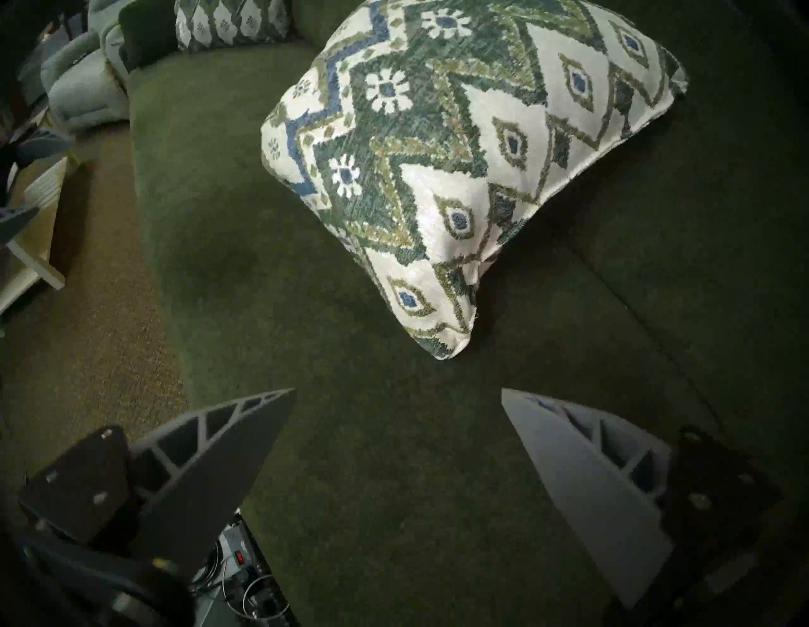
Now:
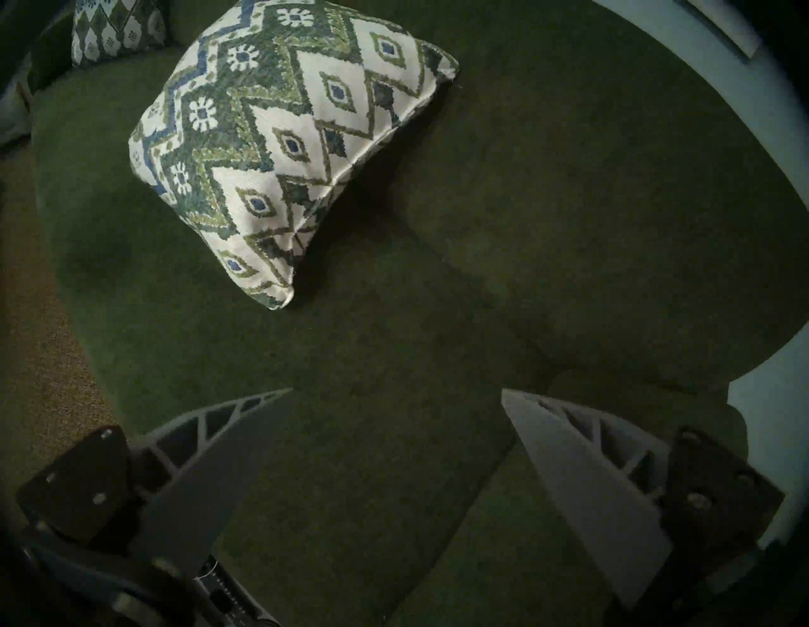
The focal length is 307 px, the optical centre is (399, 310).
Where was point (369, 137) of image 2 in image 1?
[595, 147]
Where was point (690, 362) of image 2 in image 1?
out of view
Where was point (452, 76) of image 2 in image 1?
[684, 90]
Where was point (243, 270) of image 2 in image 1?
[419, 307]
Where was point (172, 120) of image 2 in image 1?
[334, 99]
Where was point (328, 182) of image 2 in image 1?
[535, 200]
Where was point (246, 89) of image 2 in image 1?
[456, 63]
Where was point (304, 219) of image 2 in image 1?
[497, 245]
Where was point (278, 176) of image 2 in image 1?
[490, 185]
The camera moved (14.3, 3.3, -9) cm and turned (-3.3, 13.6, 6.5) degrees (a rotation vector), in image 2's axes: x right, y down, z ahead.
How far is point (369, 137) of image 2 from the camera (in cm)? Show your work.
Match in image 1: (595, 147)
Lens distortion: too large to triangulate
Estimated depth: about 38.5 cm
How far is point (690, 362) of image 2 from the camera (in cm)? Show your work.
Match in image 1: out of view, so can't triangulate
Estimated depth: about 35.4 cm
